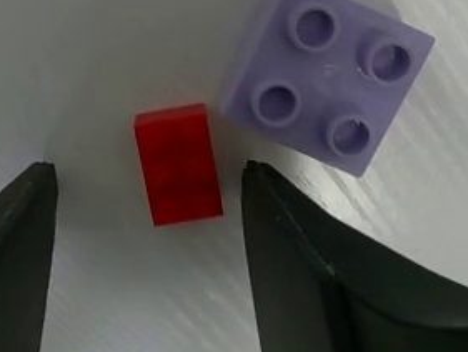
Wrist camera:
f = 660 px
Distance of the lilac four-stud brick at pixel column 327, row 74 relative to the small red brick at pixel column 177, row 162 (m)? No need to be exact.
About 0.04 m, straight-line.
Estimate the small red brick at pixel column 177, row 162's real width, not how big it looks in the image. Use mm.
Probably around 16 mm.
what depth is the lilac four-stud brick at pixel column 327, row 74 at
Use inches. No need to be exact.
It's roughly 5 in from the lens.
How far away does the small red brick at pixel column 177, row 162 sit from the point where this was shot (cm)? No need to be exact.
It's 14 cm away.
